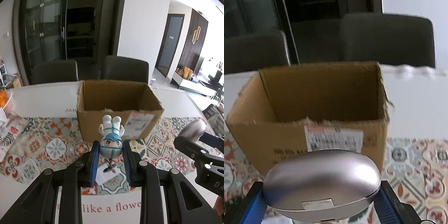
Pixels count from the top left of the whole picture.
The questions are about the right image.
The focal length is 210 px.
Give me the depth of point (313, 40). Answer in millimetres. about 2744 millimetres
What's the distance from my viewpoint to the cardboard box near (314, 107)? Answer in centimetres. about 43.5 centimetres
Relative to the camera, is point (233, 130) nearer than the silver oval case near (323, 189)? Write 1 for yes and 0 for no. 0
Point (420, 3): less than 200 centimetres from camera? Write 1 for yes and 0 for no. 1
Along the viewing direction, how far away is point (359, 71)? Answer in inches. about 14.3 inches
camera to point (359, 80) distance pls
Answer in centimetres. about 37.5 centimetres
